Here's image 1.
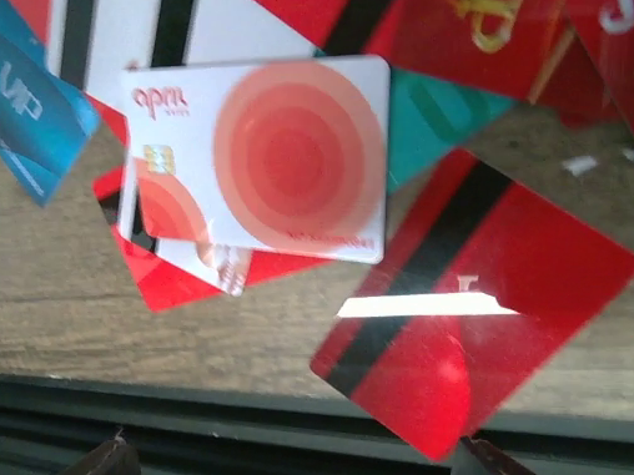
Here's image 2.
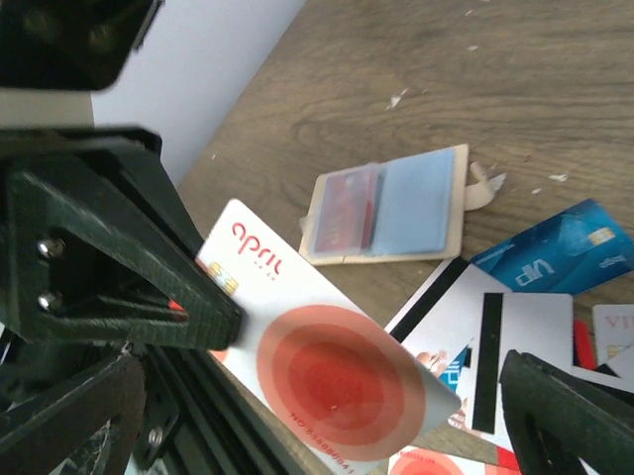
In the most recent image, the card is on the right.
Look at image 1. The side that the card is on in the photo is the right.
